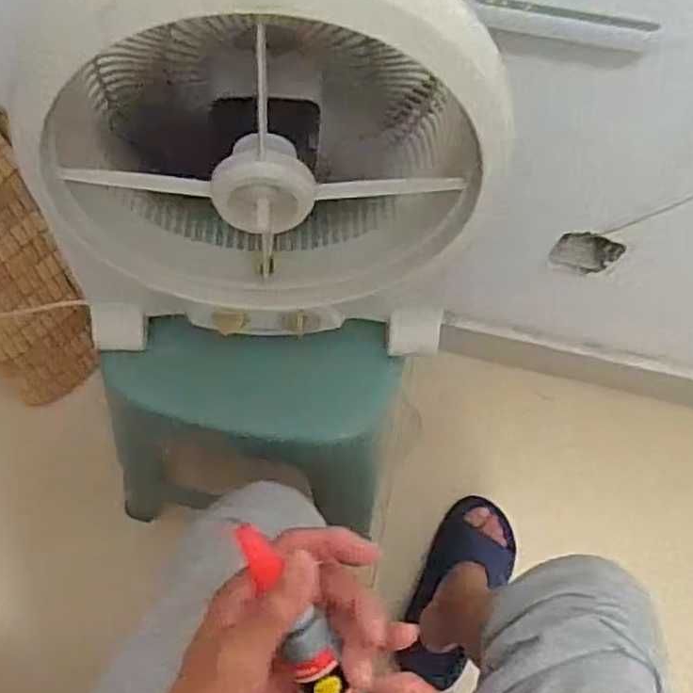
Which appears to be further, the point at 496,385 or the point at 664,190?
the point at 496,385

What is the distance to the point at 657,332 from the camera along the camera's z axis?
109.8 cm

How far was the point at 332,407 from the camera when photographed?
65.5cm

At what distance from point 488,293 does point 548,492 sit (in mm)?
371

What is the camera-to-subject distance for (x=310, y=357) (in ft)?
2.100

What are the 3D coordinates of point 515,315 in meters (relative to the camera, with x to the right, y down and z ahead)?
(0.273, -0.049, 1.149)

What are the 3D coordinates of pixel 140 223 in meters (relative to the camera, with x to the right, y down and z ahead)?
(-0.152, -0.090, 0.497)

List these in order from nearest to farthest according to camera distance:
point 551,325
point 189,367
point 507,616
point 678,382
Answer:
1. point 507,616
2. point 189,367
3. point 551,325
4. point 678,382

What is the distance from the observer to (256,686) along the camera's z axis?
1.006 ft

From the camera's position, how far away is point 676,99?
64.3 centimetres

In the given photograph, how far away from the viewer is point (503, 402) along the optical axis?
1.227 meters

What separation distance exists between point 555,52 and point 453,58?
0.305 m

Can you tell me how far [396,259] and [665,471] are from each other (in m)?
0.927

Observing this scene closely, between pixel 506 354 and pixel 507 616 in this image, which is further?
pixel 506 354

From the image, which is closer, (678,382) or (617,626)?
(617,626)

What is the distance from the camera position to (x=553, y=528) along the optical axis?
1.207 m

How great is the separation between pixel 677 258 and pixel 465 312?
316 millimetres

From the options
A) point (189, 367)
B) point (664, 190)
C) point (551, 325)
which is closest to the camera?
point (189, 367)

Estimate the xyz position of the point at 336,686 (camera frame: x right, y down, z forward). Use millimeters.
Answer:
(-5, 161, 321)

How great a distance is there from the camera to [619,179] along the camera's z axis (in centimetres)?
74.1

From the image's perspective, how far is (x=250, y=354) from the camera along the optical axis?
25.11 inches

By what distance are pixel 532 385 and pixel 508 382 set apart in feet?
0.143
